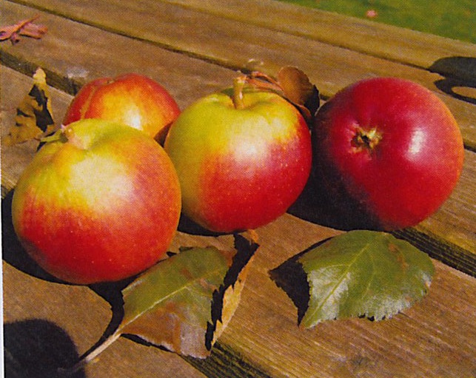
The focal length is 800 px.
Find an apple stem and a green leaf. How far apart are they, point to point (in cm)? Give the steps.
Apple stem: pixel (238, 92), depth ≈ 39.2 cm
Green leaf: pixel (360, 277), depth ≈ 35.8 cm
Offset across the image ≈ 10.3 cm
Depth offset = 39.2 - 35.8 = 3.4 cm
Total distance = √(offset across the image² + depth offset²) = √(10.3² + 3.4²) = 10.8 cm
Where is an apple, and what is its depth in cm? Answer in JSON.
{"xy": [96, 203], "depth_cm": 34.4}
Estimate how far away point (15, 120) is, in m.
0.49
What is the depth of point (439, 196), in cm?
38.2
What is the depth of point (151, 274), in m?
0.36
